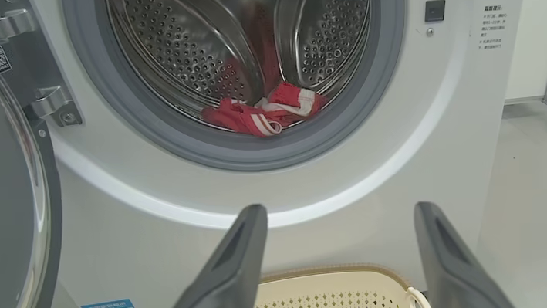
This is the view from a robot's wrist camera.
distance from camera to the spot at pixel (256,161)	475 mm
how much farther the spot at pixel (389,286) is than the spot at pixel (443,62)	79 mm
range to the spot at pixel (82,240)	494 mm
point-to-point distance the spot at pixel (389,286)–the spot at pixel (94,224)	383 mm
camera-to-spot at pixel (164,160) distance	469 mm
